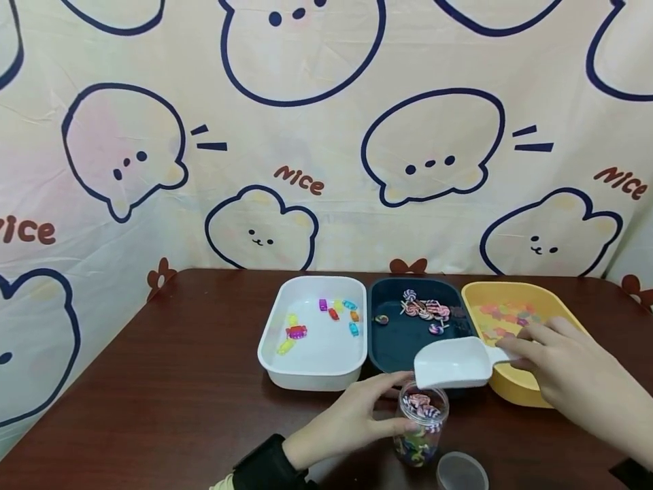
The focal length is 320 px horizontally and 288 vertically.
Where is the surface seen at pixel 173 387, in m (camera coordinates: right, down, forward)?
(-0.239, 0.247, 0.509)

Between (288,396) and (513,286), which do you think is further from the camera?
(513,286)

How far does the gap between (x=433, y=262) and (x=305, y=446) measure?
1.796ft

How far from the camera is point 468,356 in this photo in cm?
34.4

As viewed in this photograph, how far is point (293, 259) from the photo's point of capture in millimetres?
780

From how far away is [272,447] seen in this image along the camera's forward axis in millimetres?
321

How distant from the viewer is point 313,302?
2.206ft

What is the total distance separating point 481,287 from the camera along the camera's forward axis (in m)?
0.643

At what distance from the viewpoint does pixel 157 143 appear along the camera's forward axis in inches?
26.61

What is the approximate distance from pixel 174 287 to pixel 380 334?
19.08 inches

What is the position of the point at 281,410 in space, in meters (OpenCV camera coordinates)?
(-0.066, 0.268, 0.474)

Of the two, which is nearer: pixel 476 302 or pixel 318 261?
pixel 476 302

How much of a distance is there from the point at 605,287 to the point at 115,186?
1025mm

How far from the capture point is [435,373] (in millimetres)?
350

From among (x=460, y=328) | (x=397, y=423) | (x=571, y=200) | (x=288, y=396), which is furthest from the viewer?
(x=571, y=200)

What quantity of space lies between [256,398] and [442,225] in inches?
20.79

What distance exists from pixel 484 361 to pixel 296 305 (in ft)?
1.317

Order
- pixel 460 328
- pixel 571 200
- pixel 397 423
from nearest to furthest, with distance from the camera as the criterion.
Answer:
1. pixel 397 423
2. pixel 460 328
3. pixel 571 200

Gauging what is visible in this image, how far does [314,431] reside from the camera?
331 mm

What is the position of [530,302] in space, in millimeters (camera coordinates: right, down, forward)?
(386, 120, 607)

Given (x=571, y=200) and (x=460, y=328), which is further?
(x=571, y=200)

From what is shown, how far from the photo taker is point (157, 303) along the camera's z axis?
70.6 cm

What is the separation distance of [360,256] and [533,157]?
0.419 metres
